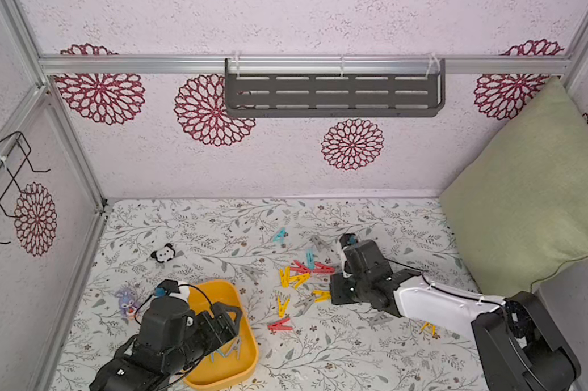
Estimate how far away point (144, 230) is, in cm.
117.8
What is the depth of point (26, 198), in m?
0.942
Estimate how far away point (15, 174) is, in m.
0.839
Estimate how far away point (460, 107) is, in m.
1.070
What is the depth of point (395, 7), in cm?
88.0
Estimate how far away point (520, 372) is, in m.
0.494
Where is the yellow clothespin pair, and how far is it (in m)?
(287, 279), 1.051 m
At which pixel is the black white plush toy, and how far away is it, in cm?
(163, 255), 108.9 cm
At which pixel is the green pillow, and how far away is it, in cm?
(550, 190), 86.5 cm
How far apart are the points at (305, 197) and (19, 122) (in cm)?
73.5
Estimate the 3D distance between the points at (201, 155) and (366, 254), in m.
0.608
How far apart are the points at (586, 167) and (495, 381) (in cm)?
55.1
